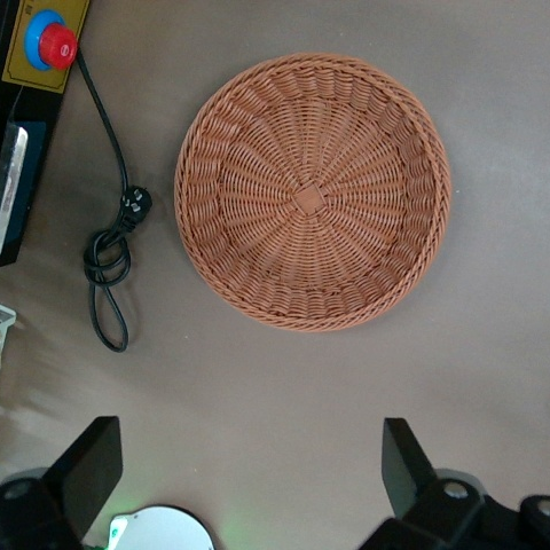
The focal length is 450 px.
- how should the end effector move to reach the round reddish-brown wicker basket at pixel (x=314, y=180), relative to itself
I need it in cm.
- 4.4 centimetres to the right; 10.8 centimetres up; 36.1 centimetres forward.
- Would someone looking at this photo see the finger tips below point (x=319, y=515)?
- No.
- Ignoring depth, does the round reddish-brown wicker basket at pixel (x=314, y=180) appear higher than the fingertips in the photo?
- Yes.
